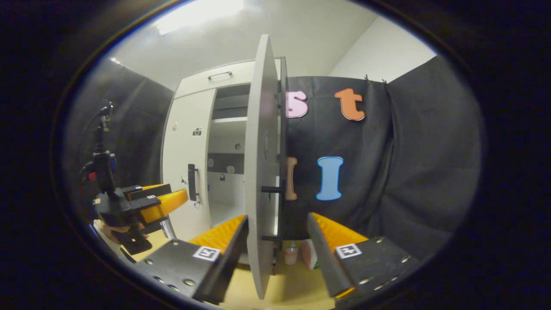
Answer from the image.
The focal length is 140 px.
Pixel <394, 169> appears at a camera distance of 57.9 cm.
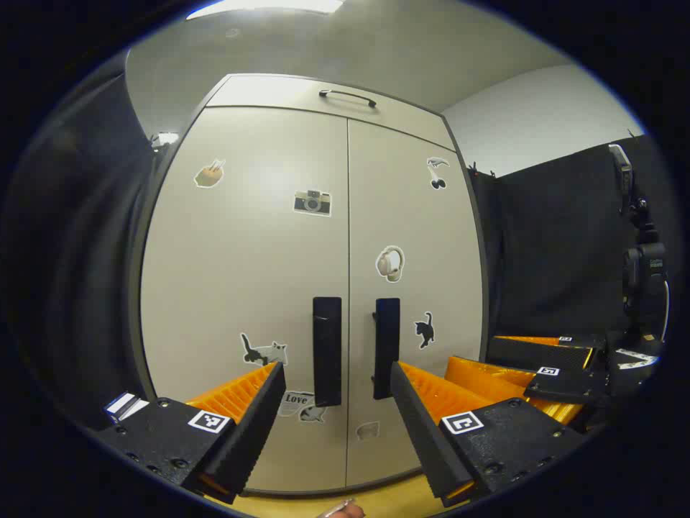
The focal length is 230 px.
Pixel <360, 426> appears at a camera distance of 23.9 cm.
